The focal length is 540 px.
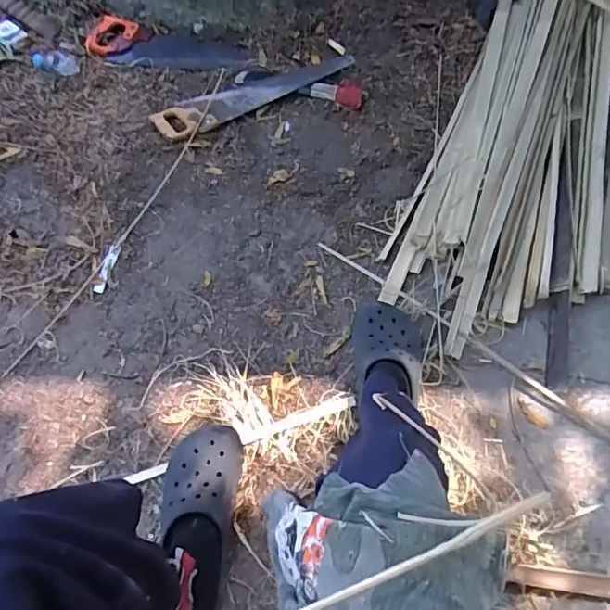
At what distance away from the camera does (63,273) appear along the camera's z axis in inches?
45.15

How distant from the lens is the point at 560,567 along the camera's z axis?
79.5 cm

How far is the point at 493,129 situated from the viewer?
120.9 cm

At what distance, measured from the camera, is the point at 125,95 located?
4.573ft

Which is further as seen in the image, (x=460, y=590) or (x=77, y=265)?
(x=77, y=265)

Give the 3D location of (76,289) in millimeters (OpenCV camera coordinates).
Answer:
(-476, -32, 1126)

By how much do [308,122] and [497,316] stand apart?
66.9 cm

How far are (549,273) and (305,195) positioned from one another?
54.2cm

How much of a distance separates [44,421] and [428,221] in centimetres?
84.0

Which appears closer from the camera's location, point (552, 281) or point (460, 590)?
point (460, 590)

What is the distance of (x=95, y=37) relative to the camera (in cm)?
147.2

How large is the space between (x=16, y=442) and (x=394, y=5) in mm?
1354

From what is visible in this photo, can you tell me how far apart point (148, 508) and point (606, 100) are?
4.258ft

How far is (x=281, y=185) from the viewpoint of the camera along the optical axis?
49.03 inches

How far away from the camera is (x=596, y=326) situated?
3.347 feet

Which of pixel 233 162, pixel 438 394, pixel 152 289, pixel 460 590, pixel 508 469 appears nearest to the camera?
pixel 460 590

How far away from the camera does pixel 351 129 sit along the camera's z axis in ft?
4.34

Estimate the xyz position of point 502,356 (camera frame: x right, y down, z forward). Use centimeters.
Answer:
(36.5, 9.5, 99.8)

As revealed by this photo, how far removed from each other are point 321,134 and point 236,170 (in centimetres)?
22.8

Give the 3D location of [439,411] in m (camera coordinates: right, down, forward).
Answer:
(0.236, 0.186, 0.947)

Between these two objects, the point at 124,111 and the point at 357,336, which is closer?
the point at 357,336

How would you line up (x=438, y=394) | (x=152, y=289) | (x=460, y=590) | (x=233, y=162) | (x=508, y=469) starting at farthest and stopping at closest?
1. (x=233, y=162)
2. (x=152, y=289)
3. (x=438, y=394)
4. (x=508, y=469)
5. (x=460, y=590)

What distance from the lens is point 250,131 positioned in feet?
4.37
